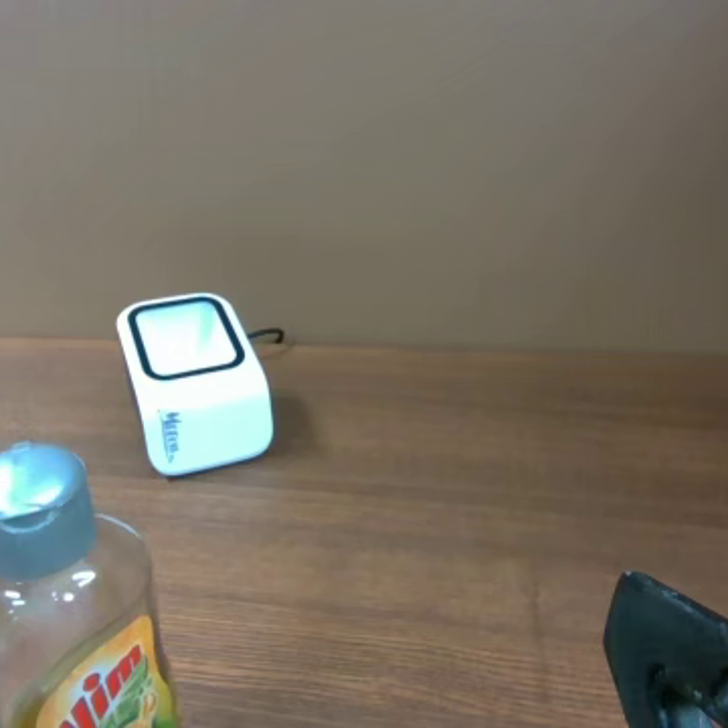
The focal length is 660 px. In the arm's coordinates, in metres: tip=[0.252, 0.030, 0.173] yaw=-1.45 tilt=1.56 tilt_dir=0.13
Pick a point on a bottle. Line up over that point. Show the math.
Bottle: pixel (69, 660)
Spot straight below the gripper: below the picture
Offset right in the picture ≈ -0.064 m
Offset up in the picture ≈ 0.056 m
Picture right, in the arm's axes = (cos(yaw), sin(yaw)) = (cos(-1.45), sin(-1.45)) = (0.121, -0.993)
Picture up, in the arm's axes = (-sin(yaw), cos(yaw)) = (0.993, 0.121)
Move = offset right · picture right + offset up · picture up = -0.064 · (0.121, -0.993) + 0.056 · (0.993, 0.121) = (0.048, 0.070) m
Target = tip + move = (0.252, 0.030) + (0.048, 0.070) = (0.300, 0.100) m
Distance to move = √(0.048² + 0.070²) = 0.085 m
Already lined up (within 0.02 m)? 0.085 ≥ 0.02, so no
